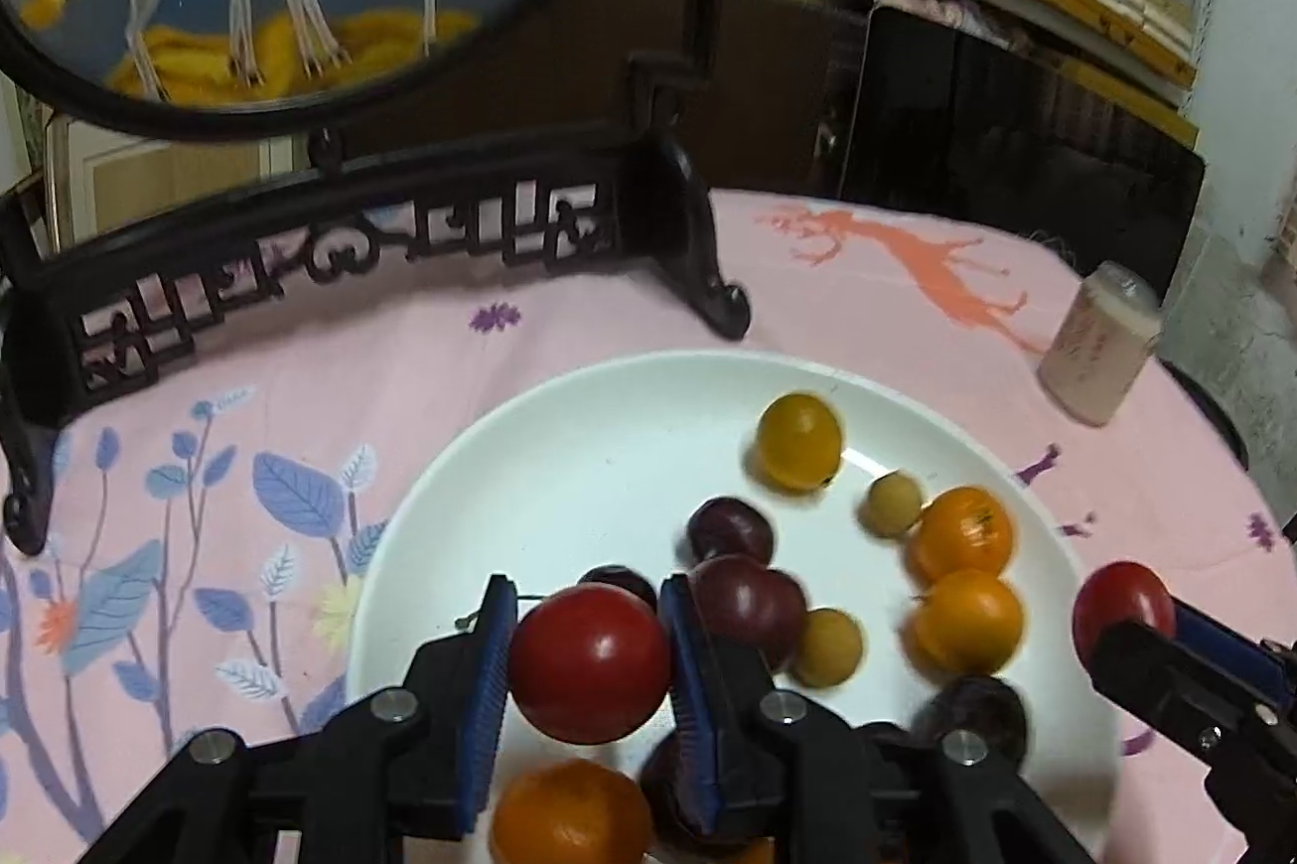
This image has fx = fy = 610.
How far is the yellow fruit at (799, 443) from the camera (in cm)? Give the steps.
Real size ~ 3.7 cm
Edge pixels: (799, 393), (799, 491)
Apparent size = 491 - 393 = 98 px
Depth = focal length * real size / apparent size = 610 * 3.7 / 98 = 23.0 cm
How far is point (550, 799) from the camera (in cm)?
12.0
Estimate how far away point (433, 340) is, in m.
0.297
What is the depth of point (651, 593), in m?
0.173
